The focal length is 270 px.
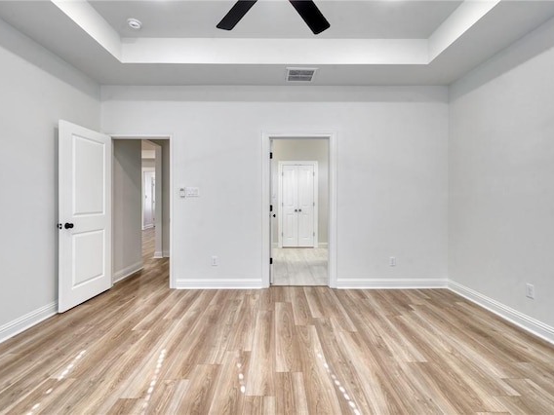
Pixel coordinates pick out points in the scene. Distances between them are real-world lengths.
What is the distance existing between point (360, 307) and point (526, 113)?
2.39 m

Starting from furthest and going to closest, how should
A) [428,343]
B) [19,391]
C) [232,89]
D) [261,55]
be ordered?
[232,89]
[261,55]
[428,343]
[19,391]

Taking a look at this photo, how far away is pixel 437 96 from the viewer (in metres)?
3.54

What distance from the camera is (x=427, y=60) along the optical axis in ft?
9.82

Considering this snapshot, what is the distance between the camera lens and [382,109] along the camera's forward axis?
3.54m

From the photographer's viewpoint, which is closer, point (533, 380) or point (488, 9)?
point (533, 380)

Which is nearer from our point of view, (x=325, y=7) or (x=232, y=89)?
(x=325, y=7)

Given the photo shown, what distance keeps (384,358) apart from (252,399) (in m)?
1.00

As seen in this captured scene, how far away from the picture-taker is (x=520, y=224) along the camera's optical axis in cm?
253

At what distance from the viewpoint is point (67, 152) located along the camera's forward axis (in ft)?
9.12

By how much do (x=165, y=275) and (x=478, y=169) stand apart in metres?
4.35

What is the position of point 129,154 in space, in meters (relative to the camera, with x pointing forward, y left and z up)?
(4.03, 2.19, 0.78)

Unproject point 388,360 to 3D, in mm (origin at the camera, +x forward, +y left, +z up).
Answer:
(1932, -786, -1083)

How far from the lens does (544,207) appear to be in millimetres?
2304

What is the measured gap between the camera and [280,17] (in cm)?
262

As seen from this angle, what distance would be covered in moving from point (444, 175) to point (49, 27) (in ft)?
14.6

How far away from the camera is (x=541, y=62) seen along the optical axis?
2.31 m

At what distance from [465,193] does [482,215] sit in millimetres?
361

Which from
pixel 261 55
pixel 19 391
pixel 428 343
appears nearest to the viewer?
pixel 19 391

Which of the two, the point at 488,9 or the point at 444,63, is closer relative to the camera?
the point at 488,9

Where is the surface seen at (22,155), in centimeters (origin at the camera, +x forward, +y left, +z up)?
(241, 225, 46)

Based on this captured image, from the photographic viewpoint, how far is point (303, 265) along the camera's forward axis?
4826 mm

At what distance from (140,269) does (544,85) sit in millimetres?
5346
